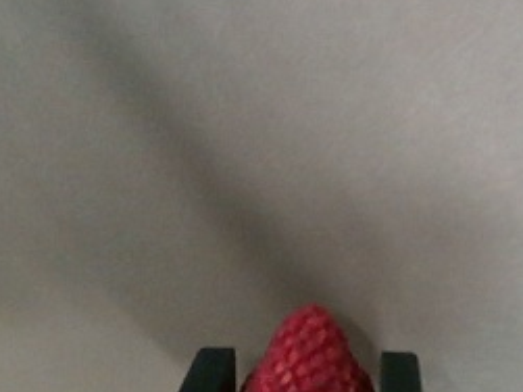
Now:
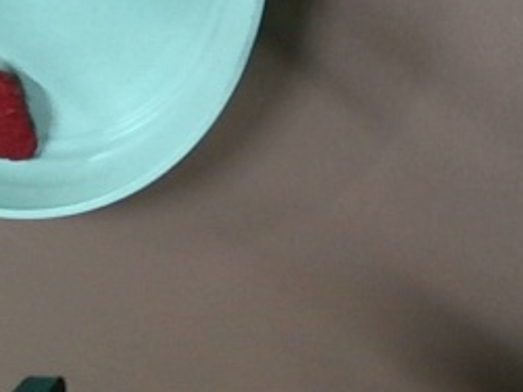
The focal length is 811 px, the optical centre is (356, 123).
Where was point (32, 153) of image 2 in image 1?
out of view
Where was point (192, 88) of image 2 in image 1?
out of view
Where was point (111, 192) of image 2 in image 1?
out of view
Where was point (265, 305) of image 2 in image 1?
out of view
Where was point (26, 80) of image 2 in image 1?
out of view
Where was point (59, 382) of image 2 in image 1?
on the gripper
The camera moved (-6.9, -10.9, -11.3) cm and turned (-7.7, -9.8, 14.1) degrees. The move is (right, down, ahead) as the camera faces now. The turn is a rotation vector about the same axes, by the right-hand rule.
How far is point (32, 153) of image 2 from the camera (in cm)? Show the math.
Match in image 1: out of view, so can't triangulate
Depth ~ 27.6 cm
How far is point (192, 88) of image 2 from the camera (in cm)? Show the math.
Match in image 1: out of view, so can't triangulate
Depth ~ 25.3 cm
